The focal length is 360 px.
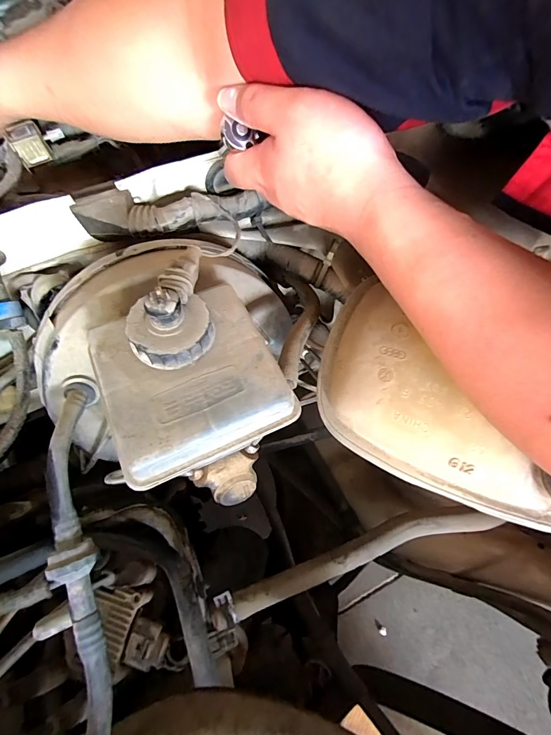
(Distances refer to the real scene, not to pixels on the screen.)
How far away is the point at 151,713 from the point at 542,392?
0.989 feet

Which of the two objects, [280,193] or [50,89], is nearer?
[280,193]

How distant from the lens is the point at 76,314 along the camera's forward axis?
257 millimetres

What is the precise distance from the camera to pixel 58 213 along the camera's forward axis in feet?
0.933

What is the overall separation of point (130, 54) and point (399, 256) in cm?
21.9

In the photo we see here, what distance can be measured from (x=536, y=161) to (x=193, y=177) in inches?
9.94

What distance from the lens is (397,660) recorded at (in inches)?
31.99

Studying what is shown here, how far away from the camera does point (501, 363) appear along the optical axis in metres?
0.168

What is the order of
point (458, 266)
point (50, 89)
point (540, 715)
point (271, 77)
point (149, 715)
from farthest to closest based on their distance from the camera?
point (540, 715) > point (50, 89) > point (149, 715) > point (271, 77) > point (458, 266)

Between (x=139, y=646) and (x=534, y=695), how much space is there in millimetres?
962

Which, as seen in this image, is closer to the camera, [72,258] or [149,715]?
[149,715]

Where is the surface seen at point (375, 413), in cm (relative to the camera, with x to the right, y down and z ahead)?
(6.5, 3.0, 23.4)

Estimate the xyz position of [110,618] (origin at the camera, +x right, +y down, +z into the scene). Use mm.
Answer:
(-150, 228, 327)

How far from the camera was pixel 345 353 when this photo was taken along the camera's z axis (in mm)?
255

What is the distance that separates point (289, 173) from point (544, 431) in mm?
191

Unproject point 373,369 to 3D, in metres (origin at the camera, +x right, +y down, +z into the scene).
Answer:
(0.065, 0.002, 0.240)

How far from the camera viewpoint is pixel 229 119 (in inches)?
9.30

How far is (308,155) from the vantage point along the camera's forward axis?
7.98 inches

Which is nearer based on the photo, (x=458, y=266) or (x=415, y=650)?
(x=458, y=266)

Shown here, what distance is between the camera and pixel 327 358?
0.881 ft

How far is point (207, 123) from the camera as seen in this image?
26.2cm

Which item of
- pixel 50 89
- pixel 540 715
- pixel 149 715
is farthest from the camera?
pixel 540 715

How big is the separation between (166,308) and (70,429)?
0.126 meters
